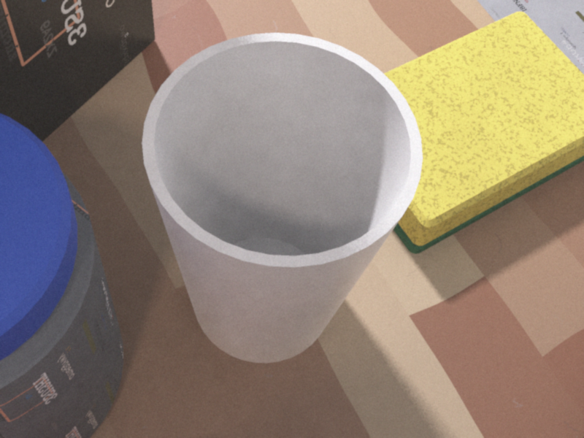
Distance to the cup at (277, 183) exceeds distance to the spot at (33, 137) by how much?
It's 7.8 cm farther away.
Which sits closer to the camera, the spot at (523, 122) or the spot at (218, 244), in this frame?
The closer one is the spot at (218, 244).
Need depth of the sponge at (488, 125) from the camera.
Close to 31.6 cm.
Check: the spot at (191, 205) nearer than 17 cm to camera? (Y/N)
N.
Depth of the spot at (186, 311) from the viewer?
I'd estimate 29.5 cm.
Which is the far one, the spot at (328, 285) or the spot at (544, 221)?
The spot at (544, 221) is more distant.
